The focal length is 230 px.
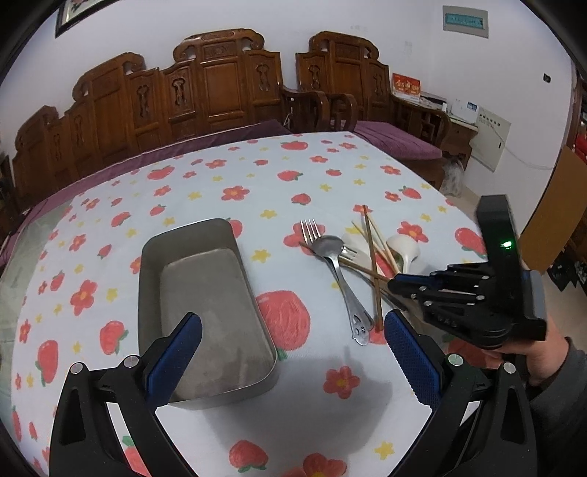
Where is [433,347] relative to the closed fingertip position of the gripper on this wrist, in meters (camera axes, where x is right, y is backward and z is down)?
(0.059, 0.055, 0.006)

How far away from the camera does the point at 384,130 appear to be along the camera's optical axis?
3.715ft

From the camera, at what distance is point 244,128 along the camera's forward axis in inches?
42.44

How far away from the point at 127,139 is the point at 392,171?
1.343 m

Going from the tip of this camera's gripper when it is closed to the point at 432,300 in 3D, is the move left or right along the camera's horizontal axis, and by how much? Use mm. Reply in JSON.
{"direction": "right", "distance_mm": 131}

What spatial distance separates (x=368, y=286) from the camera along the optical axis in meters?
0.273

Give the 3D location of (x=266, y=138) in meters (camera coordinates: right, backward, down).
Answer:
(-0.083, -0.648, -0.349)

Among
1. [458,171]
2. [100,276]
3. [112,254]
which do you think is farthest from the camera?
[458,171]

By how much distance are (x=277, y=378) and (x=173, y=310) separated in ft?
0.482

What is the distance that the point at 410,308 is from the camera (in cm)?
23.6

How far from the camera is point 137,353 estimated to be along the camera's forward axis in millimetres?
198

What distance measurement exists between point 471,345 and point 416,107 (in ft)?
4.738

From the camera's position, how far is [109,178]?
793 millimetres

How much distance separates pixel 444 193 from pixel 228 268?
1761mm

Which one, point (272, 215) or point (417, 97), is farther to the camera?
point (417, 97)

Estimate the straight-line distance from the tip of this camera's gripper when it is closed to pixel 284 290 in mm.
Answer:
139

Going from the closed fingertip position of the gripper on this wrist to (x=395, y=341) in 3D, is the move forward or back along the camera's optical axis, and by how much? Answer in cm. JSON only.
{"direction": "back", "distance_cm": 3.2}

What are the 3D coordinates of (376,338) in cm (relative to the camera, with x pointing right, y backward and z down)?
(9.2, -22.3, 9.8)

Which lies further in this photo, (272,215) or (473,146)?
(473,146)

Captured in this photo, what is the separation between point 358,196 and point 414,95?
1.598m

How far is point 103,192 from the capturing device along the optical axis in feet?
1.538

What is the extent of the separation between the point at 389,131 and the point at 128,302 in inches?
54.94

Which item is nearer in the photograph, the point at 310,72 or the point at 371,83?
the point at 310,72

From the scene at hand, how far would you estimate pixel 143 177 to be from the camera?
501 mm

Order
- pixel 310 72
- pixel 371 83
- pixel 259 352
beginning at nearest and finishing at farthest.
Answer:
1. pixel 259 352
2. pixel 310 72
3. pixel 371 83

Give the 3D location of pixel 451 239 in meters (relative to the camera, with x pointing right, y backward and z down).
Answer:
(0.288, -0.336, -0.018)

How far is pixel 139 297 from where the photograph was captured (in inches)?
7.51
